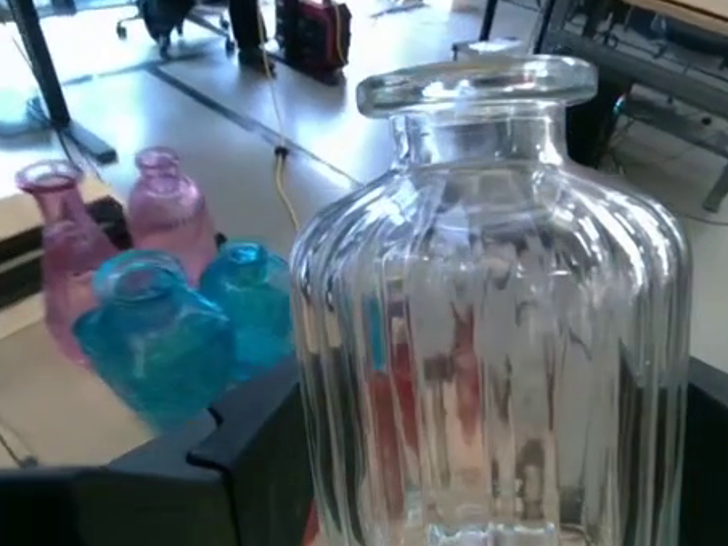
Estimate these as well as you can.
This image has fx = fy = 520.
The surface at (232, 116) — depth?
277 cm
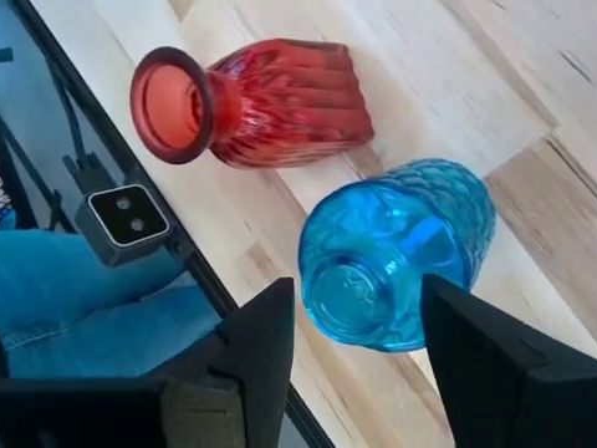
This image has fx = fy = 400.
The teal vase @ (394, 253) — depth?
12 cm
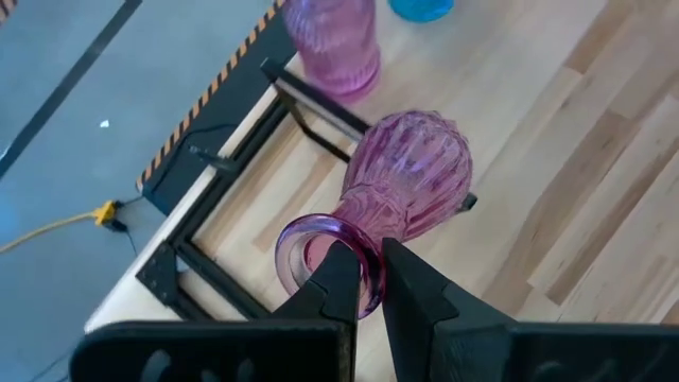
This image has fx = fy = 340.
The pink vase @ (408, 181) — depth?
15 cm
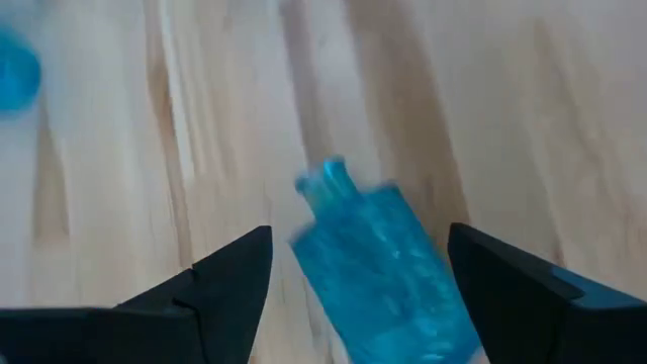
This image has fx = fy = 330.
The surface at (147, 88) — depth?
24 cm
